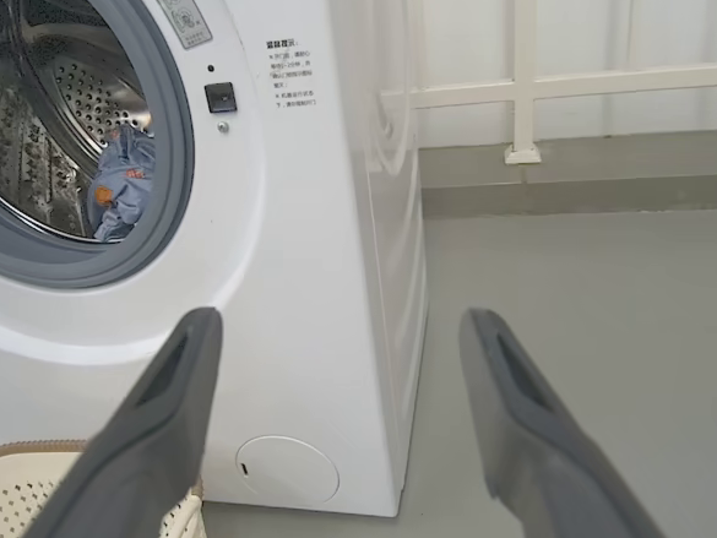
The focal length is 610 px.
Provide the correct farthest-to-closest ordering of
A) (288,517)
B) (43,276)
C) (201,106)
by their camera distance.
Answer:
(288,517) → (43,276) → (201,106)

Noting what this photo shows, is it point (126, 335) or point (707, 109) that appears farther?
point (707, 109)

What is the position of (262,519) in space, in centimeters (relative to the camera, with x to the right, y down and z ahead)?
(-10.1, 26.1, 64.3)

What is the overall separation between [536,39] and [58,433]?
0.984 meters

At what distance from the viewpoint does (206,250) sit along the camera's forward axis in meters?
0.491

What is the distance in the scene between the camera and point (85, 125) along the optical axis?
2.529ft

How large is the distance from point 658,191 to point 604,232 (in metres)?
0.123

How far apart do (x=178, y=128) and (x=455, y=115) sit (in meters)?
0.840

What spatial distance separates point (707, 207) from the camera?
108.5 centimetres

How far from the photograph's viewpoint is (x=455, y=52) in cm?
110.2

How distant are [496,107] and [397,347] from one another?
28.21 inches

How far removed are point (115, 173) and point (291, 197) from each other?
0.242 meters

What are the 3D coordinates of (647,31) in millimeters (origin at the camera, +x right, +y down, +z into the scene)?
(511, -421, 1059)

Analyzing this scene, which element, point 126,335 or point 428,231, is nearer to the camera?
point 126,335

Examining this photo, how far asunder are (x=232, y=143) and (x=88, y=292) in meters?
0.220

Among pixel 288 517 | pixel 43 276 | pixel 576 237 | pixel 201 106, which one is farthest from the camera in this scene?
pixel 576 237

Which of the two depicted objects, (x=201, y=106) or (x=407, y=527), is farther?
(x=407, y=527)

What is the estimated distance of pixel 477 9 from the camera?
1.058 m

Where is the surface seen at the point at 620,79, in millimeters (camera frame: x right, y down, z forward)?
(462, -336, 1063)

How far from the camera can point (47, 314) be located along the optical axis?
0.562 m

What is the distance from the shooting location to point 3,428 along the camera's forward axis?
0.639 metres

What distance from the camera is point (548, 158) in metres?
1.174

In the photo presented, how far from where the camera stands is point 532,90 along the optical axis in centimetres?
109.1
